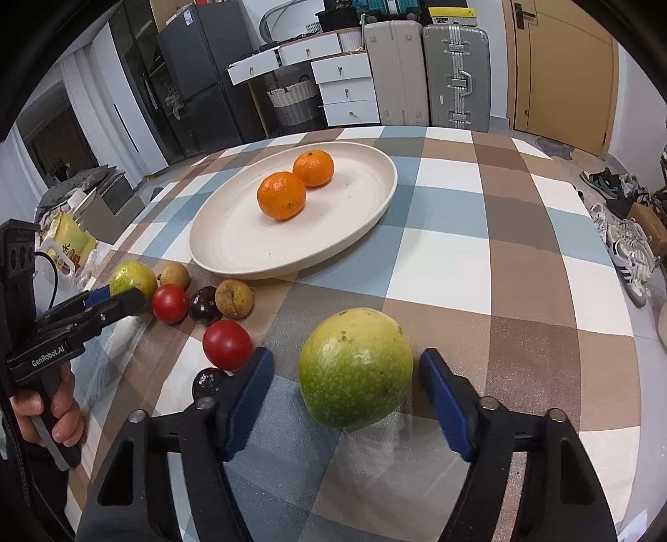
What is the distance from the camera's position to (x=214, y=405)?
0.223 ft

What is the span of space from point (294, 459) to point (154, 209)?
470 mm

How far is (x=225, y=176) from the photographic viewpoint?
33.6cm

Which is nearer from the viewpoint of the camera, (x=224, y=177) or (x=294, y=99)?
(x=224, y=177)

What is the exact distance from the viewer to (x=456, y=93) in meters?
0.949

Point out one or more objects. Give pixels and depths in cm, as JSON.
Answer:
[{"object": "small green fruit", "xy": [134, 277], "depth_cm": 15.0}]

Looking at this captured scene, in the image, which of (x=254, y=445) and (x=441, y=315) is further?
(x=441, y=315)

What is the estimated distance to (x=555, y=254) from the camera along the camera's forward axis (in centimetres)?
14.5

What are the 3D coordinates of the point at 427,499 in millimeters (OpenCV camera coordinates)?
(37, 96, 83)

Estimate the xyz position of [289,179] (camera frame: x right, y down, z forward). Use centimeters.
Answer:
(-4.6, -9.0, 19.3)

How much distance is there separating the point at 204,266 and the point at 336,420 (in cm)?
14.1

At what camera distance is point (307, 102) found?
1344mm

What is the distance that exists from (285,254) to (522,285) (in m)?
0.171

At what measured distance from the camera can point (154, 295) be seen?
16.1 cm

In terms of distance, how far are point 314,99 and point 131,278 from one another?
173.9cm

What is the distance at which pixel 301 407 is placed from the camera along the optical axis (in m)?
0.123

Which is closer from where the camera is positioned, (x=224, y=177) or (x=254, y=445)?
(x=254, y=445)

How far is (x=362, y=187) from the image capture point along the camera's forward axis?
22.4 cm
